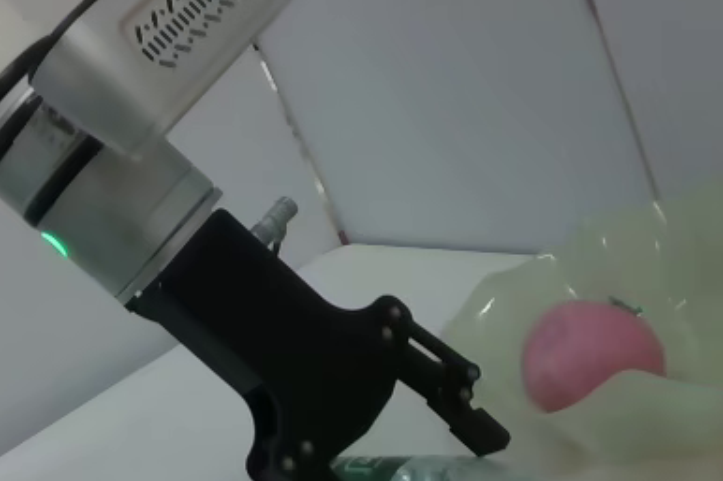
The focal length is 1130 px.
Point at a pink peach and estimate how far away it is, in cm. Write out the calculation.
Pixel: (590, 352)
Edges: (521, 370), (648, 326)
Span in the image = √((648 − 521)² + (370 − 326)²) = 134 px
Real span ≈ 6.1 cm
Depth = focal length × real span / span in the image = 1130 × 6.1 / 134 = 51.4 cm
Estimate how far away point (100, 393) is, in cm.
93.5
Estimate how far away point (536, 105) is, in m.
0.71
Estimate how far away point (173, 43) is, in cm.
32.3
